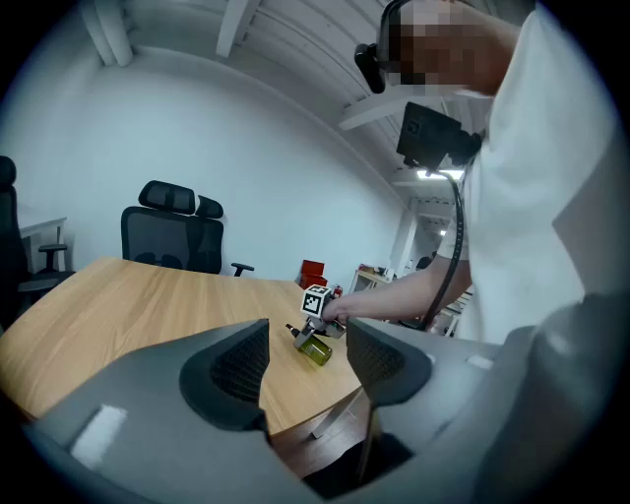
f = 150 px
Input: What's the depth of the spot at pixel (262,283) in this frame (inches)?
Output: 26.7
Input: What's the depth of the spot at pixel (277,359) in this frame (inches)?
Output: 11.2
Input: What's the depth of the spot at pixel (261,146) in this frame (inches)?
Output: 40.8
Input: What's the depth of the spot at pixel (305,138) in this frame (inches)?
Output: 47.9
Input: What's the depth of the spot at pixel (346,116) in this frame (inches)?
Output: 45.6
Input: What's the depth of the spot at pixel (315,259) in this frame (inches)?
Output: 65.6
